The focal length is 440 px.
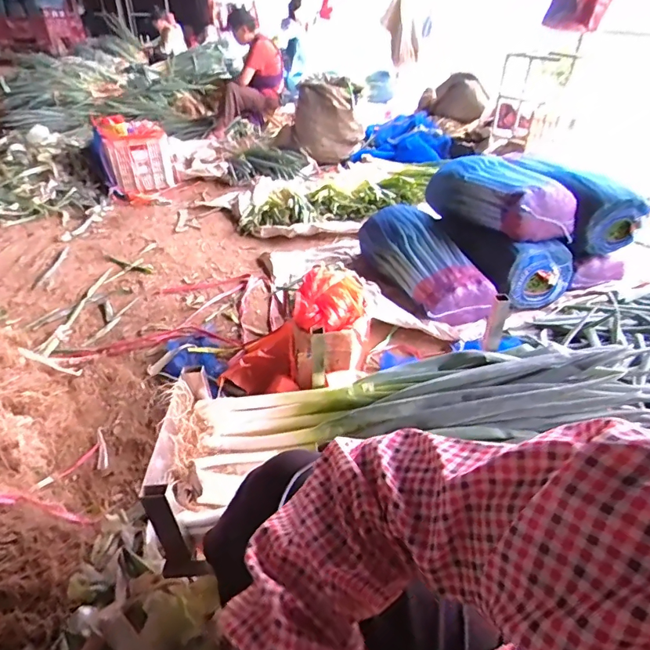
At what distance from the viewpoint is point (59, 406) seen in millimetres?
1215

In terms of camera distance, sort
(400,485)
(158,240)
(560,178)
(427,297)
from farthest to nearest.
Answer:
(158,240) > (560,178) > (427,297) > (400,485)

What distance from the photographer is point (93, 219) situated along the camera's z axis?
2350 mm

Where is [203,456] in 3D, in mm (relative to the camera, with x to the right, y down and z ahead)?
(-231, 250, 834)

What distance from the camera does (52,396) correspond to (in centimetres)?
123.3

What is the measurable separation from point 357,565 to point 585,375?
70.4 cm

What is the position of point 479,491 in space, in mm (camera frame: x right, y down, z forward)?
(92, 99, 262)

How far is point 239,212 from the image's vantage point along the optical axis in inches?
94.18

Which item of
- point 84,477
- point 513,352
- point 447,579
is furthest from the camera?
point 84,477

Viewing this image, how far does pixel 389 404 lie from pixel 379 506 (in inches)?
20.36

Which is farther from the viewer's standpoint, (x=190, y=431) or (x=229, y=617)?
(x=190, y=431)

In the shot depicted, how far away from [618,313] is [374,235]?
37.86 inches

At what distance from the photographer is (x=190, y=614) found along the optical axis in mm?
735

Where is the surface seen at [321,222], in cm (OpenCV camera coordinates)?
(-1.8, -52.6, 224.5)

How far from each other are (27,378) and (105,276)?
0.74 m

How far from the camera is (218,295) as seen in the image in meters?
1.72

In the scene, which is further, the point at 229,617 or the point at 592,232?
the point at 592,232

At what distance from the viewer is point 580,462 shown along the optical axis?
207mm

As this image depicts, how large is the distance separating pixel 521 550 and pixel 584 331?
4.890 feet

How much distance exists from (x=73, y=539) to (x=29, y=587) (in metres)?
0.11

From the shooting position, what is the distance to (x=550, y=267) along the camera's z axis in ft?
5.48

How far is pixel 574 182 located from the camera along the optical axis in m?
1.68

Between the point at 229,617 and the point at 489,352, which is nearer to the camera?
the point at 229,617
